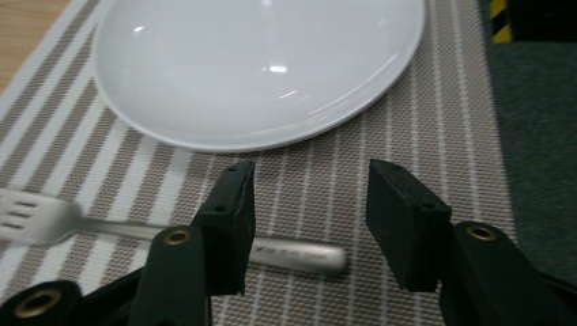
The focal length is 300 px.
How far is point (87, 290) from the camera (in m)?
0.133
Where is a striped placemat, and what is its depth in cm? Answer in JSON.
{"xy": [76, 158], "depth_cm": 16.8}
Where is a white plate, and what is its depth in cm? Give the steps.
Pixel: (232, 75)
Opposite edges: (95, 76), (398, 76)
Apparent size = 398 - 95 = 303 px
Physical size ≈ 16.8 cm
Depth = focal length * physical size / apparent size = 300 * 16.8 / 303 = 16.6 cm
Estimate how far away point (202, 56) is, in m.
0.191
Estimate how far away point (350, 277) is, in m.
0.125
